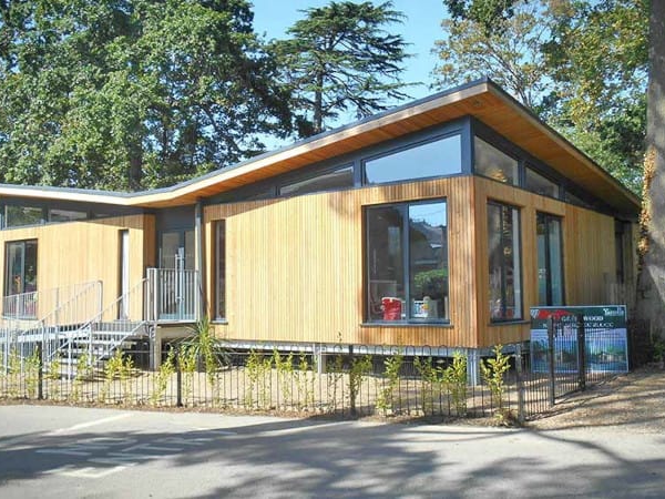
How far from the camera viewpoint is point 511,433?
7724 millimetres

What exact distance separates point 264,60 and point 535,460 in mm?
24383

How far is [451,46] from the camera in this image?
1216 inches

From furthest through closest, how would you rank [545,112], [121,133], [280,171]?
[545,112]
[121,133]
[280,171]

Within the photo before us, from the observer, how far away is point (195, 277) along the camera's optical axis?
15224mm

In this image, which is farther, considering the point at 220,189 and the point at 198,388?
the point at 220,189

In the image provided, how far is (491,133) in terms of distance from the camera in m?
12.7

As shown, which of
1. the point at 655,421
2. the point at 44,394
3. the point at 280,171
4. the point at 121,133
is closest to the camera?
the point at 655,421

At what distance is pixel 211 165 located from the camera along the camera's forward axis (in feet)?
89.5

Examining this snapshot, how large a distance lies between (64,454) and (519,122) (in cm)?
955

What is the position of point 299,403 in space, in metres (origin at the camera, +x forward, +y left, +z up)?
(9.57, 0.47, -2.19)

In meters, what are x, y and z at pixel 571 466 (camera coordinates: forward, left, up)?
(6.24, -2.19, -1.99)

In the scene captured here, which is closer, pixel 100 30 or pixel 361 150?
pixel 361 150

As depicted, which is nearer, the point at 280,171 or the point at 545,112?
the point at 280,171

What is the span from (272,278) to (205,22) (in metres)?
13.5

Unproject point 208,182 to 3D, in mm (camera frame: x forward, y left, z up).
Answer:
(14427, 2676, 1450)

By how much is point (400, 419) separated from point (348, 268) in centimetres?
446

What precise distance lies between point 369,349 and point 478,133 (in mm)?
4398

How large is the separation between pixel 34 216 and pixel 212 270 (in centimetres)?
699

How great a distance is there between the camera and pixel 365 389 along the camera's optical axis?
11160mm

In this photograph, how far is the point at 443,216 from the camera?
11829 millimetres

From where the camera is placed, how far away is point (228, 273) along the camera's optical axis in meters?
14.7

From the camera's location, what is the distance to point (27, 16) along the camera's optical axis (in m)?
28.5
